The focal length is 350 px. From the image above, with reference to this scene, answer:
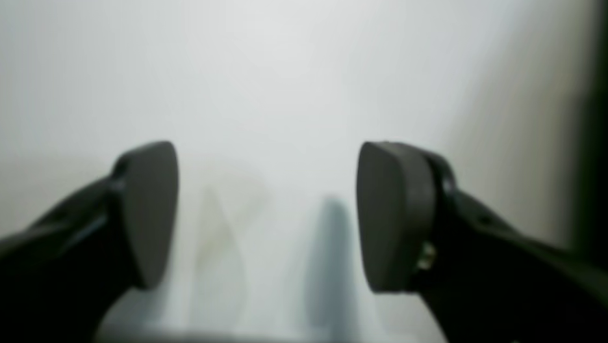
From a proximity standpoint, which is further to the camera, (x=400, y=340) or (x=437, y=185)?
(x=400, y=340)

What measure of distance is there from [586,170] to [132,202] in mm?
173

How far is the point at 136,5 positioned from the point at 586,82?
0.587ft

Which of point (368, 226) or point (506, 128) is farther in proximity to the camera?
point (506, 128)

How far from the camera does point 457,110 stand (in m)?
0.15

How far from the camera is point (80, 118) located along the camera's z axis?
0.12 m

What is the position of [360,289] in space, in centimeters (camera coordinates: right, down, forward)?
(2.3, 4.8, 14.4)

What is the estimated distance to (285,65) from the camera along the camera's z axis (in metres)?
0.14

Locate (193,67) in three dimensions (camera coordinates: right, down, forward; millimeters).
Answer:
(-41, -39, 130)

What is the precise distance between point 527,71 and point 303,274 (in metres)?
0.12

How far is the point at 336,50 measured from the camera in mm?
139

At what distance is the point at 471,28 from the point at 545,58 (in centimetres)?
3.3

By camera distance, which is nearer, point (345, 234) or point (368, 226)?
point (368, 226)

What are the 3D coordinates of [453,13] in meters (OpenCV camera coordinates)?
(0.057, -0.061, 0.145)

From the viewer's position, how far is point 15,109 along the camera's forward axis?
4.70 inches

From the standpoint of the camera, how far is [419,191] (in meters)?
0.08

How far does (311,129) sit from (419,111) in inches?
1.71

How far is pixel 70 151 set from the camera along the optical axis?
123mm

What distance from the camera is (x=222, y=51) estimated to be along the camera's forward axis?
0.432ft

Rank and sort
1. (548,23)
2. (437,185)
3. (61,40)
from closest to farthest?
(437,185)
(61,40)
(548,23)

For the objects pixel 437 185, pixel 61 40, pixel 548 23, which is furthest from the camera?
pixel 548 23

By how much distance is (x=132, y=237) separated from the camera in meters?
0.08

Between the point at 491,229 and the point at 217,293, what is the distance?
3.95 inches
